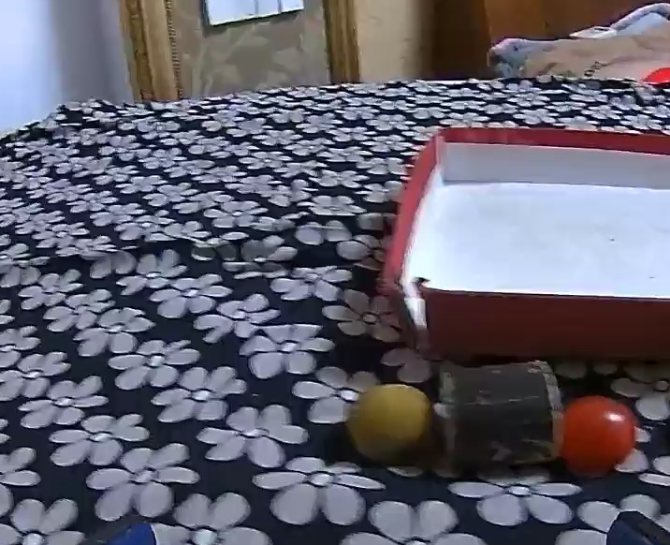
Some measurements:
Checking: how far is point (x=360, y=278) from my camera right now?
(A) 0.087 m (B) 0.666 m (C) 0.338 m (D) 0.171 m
(C) 0.338 m
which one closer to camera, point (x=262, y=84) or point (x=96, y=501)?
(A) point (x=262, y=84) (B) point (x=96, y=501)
(B) point (x=96, y=501)
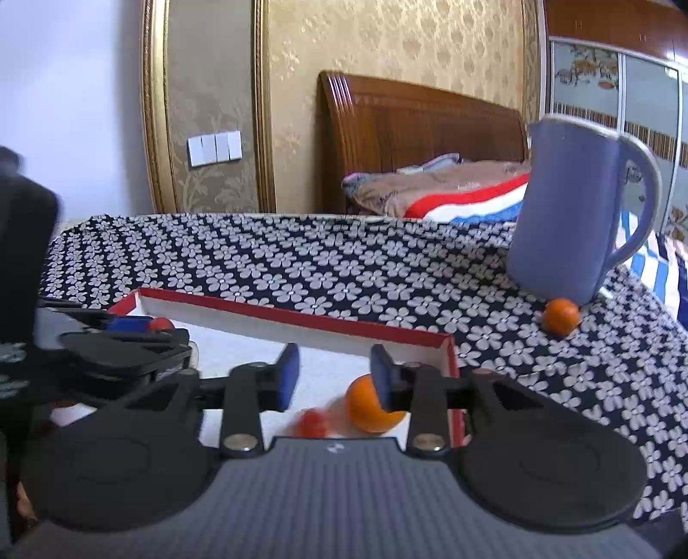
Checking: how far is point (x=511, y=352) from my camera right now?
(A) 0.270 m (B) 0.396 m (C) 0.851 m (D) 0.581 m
(A) 0.270 m
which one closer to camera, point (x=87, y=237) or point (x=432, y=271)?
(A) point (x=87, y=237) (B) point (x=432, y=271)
(B) point (x=432, y=271)
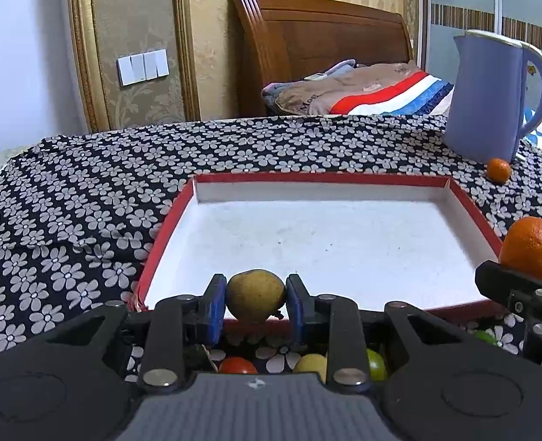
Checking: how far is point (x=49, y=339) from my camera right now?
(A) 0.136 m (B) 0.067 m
(B) 0.067 m
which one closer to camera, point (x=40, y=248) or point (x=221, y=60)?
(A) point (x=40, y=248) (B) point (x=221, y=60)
(A) point (x=40, y=248)
